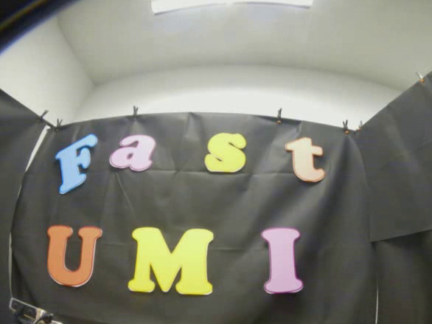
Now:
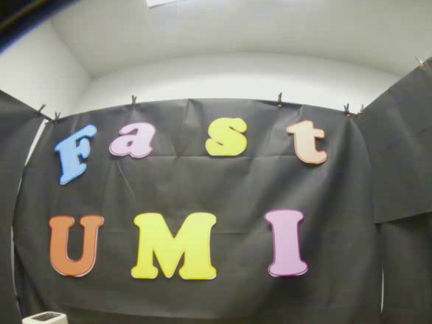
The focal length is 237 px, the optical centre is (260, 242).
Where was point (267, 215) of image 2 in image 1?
[263, 233]
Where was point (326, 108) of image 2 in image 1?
[326, 125]
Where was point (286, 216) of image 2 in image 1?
[282, 234]
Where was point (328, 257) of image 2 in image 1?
[323, 274]
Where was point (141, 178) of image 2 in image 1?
[140, 191]
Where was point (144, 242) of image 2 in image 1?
[141, 256]
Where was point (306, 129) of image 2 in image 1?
[304, 146]
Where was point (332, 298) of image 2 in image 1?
[326, 314]
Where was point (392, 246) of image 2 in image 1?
[387, 264]
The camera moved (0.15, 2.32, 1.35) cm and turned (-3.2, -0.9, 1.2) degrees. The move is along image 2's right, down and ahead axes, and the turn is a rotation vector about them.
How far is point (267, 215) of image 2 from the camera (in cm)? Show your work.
In image 1: (263, 233)
Lens distortion: small
With the camera's turn undone = (263, 233) rotated by (3.2, 0.9, -1.2) degrees = (266, 220)
Disparity in y = 220 - 215 = 5 px, too small to triangulate
Depth by eye ≈ 95.7 cm
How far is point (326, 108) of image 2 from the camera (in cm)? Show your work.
In image 1: (326, 125)
Lens distortion: too large to triangulate
Depth by eye ≈ 106.8 cm
